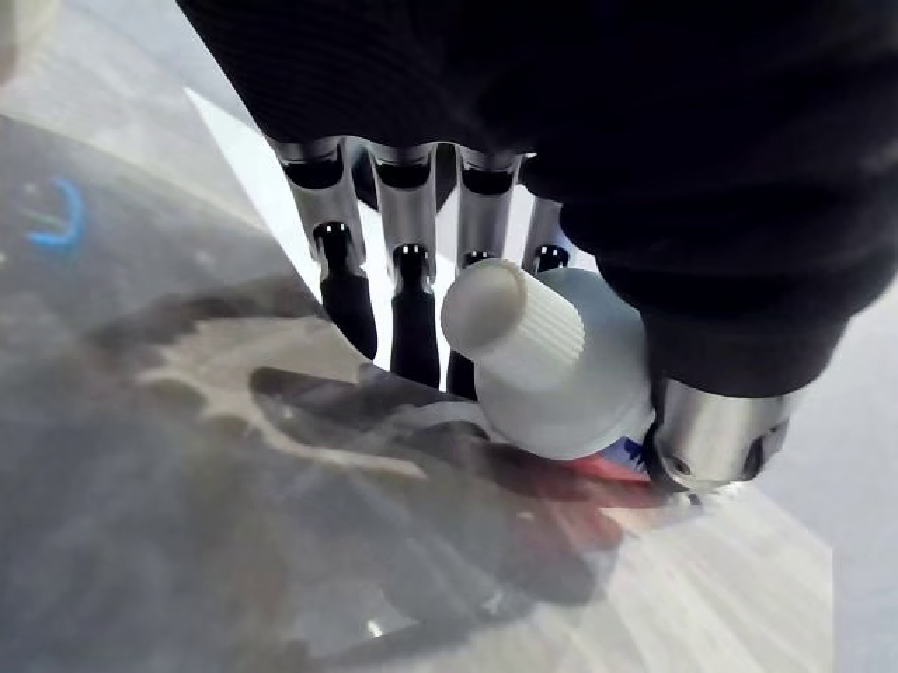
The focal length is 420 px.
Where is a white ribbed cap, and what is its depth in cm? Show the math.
Position in the image: (526, 344)
Opposite edges: (452, 285), (574, 366)
Apparent size = sqrt((574 - 452)^2 + (366 - 285)^2) = 146 px
Actual size: about 3.4 cm
Depth = focal length * actual size / apparent size = 420 * 3.4 / 146 = 9.8 cm
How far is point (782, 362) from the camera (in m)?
0.070
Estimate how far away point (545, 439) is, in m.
0.106
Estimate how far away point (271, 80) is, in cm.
7.3
